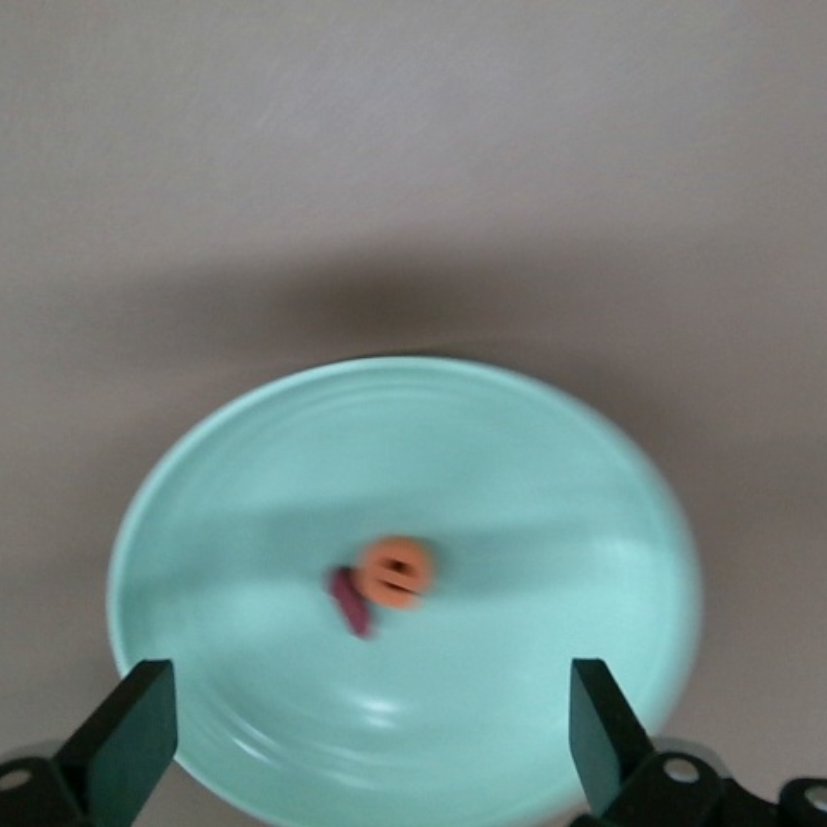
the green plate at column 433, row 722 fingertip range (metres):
0.114
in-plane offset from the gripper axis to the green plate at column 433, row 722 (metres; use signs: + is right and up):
[0.017, -0.065]
